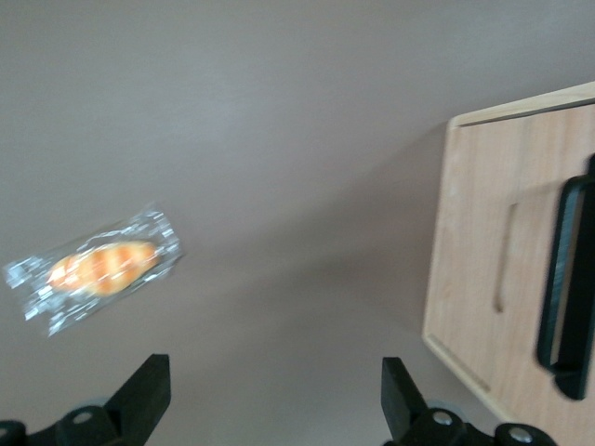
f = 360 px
**Question:** As viewed from the wrist camera, by how much is the top drawer seen at (535, 223) above or below the gripper's line? Use a full sentence.
**Answer:** For the arm to point straight at the top drawer seen at (535, 223), its up/down shift in the gripper's own frame is 0.03 m up.

**Question:** Based on this wrist cam shot, is the wrapped bread roll seen at (98, 268) left of where the TCP is now? (yes/no)
**Answer:** Yes.

**Question:** Relative to the TCP, is the long black bar handle seen at (561, 287) off to the right? (yes/no)
**Answer:** Yes.

**Question:** If we only count the gripper's forward direction, how far is the wrapped bread roll seen at (98, 268) from the fingertips? Use a full sentence.
**Answer:** Counting only the direction the gripper points, the wrapped bread roll seen at (98, 268) is ahead of the jaw tips by 0.26 m.

